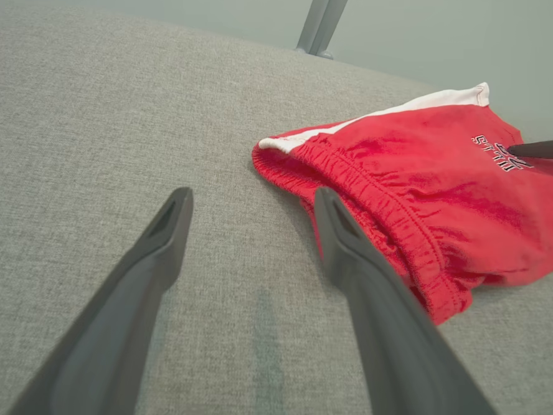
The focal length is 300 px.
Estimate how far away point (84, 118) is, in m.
0.198
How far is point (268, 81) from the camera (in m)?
0.276
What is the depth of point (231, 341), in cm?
13.6
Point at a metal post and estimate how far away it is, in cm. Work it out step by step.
Position in the image: (328, 9)
Endpoints: (311, 2), (342, 12)
Apparent span = sqrt((342 - 311)**2 + (12 - 2)**2) = 33 px
Physical span ~ 6.8 cm
Distance from the camera = focal length * physical span / apparent span = 300 * 6.8 / 33 = 61.8 cm
